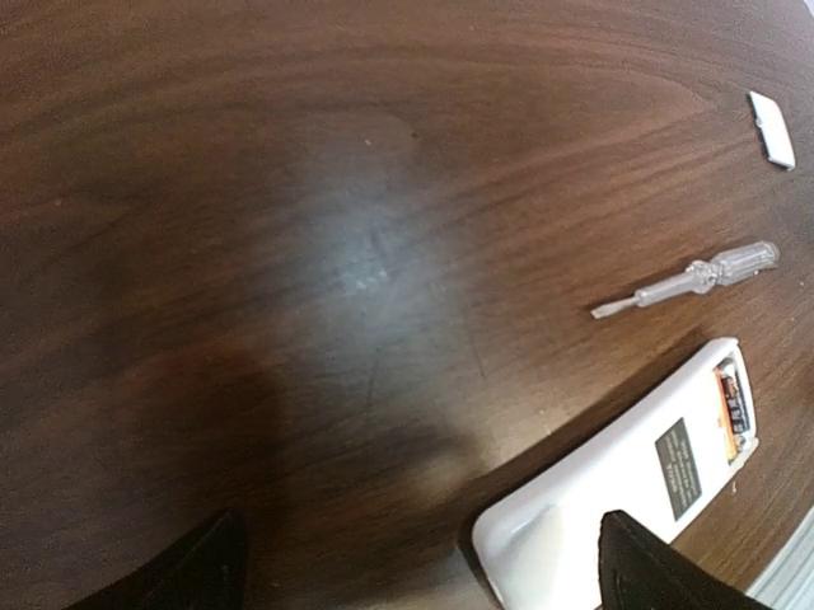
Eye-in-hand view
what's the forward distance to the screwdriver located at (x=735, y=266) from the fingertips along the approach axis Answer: 8.7cm
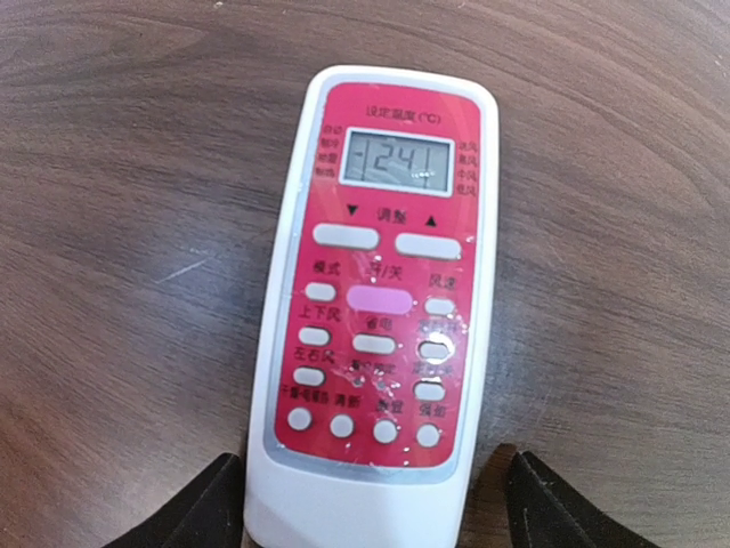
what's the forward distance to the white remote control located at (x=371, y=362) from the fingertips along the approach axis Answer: 0.7cm
